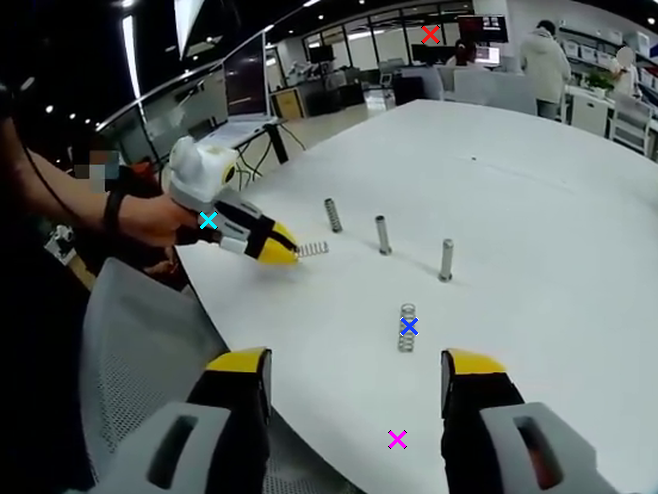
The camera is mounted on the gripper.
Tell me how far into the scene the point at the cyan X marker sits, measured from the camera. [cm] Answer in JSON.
{"answer_cm": 26.5}
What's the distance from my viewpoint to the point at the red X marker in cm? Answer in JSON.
{"answer_cm": 385.1}
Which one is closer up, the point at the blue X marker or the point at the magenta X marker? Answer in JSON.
{"answer": "point at the magenta X marker"}
